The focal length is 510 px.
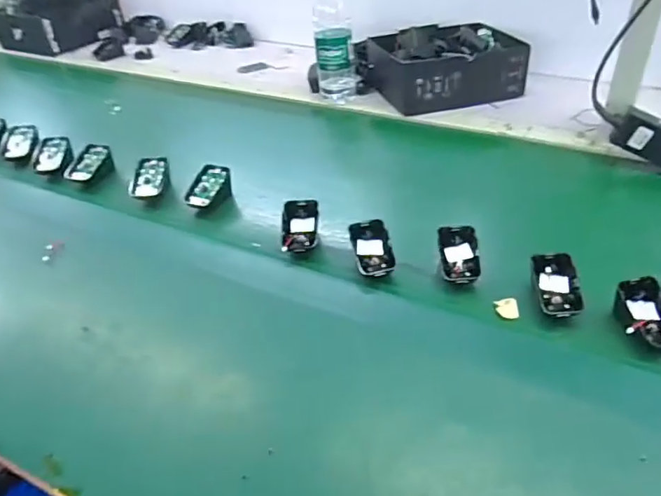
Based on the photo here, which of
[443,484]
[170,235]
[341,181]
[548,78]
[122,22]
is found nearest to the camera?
[443,484]

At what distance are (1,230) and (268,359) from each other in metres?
0.45

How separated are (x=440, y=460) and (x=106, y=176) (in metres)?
0.66

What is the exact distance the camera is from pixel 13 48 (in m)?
1.32

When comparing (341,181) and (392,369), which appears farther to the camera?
(341,181)

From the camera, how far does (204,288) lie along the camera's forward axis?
596mm

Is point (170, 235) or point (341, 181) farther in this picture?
point (341, 181)

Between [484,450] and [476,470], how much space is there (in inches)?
0.68

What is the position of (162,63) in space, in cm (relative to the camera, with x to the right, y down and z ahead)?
(-37.8, -41.7, 118.0)

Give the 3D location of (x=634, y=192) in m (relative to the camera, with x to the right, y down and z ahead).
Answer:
(0.464, -0.085, 0.741)

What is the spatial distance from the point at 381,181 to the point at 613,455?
74.1cm

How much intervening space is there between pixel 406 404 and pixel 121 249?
0.41 meters

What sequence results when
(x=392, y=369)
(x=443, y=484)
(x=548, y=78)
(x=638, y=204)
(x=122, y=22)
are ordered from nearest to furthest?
(x=443, y=484) → (x=392, y=369) → (x=638, y=204) → (x=548, y=78) → (x=122, y=22)

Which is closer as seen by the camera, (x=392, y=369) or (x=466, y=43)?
(x=392, y=369)

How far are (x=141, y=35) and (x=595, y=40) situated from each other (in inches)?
42.36

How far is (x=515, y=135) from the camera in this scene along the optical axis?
803 mm

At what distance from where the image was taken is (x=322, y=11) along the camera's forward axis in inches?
34.40

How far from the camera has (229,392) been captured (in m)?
0.48

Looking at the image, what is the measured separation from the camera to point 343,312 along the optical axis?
0.53 metres

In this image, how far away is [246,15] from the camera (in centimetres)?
141.2

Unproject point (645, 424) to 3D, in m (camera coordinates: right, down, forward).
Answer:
(0.256, 0.144, 0.394)

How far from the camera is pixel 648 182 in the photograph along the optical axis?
719 mm

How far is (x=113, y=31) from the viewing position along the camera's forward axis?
1347mm
